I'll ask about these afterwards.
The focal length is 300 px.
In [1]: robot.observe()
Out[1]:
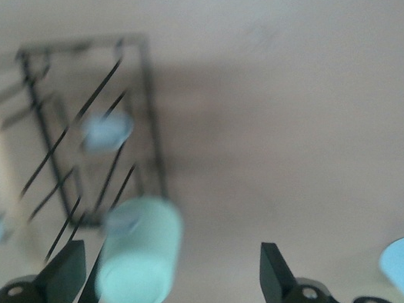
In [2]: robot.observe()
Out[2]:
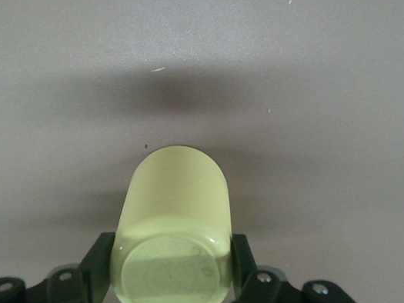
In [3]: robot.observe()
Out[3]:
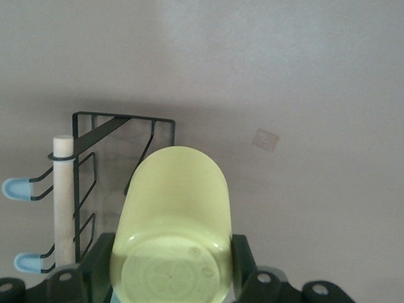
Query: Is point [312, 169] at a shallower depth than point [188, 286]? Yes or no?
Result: No.
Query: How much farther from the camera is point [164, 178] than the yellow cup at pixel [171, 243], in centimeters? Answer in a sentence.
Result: The additional distance from the camera to point [164, 178], beyond the yellow cup at pixel [171, 243], is 3.7 centimetres.
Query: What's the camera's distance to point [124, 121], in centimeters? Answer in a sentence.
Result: From the viewpoint of this photo, point [124, 121] is 35.1 centimetres away.
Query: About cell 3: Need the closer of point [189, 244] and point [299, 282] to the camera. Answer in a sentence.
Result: For point [189, 244] versus point [299, 282], closer to the camera is point [189, 244].
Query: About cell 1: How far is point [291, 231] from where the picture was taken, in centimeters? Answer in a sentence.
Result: The distance from the camera to point [291, 231] is 39.9 centimetres.
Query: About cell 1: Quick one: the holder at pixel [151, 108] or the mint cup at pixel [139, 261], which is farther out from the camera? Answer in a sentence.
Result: Of the mint cup at pixel [139, 261] and the holder at pixel [151, 108], the one sitting further away is the holder.
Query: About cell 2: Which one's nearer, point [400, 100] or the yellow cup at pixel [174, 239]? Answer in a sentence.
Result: Of point [400, 100] and the yellow cup at pixel [174, 239], the shallower in depth is the yellow cup at pixel [174, 239].
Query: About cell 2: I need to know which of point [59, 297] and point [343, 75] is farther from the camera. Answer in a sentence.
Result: Of point [59, 297] and point [343, 75], the more remote from the camera is point [343, 75].
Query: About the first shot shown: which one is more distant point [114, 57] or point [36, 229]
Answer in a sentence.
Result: Comparing point [114, 57] with point [36, 229], the object at greater depth is point [36, 229].
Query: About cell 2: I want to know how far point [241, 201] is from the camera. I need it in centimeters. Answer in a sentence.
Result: Point [241, 201] appears at a camera distance of 21.7 centimetres.
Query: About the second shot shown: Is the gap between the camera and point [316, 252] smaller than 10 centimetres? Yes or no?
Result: No.
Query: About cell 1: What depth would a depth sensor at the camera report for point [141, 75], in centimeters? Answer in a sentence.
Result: The range from the camera to point [141, 75] is 31.3 centimetres.
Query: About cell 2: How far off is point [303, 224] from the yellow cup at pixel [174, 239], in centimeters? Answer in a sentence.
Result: A string stretched from the yellow cup at pixel [174, 239] to point [303, 224] would measure 13.0 centimetres.
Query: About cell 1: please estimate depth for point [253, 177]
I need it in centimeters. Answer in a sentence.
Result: Measured from the camera, point [253, 177] is 36.6 centimetres away.
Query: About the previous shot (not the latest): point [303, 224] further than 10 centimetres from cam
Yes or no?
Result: Yes.
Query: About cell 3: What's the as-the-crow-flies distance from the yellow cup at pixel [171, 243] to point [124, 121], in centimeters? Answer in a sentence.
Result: Measured point to point, the yellow cup at pixel [171, 243] and point [124, 121] are 24.9 centimetres apart.
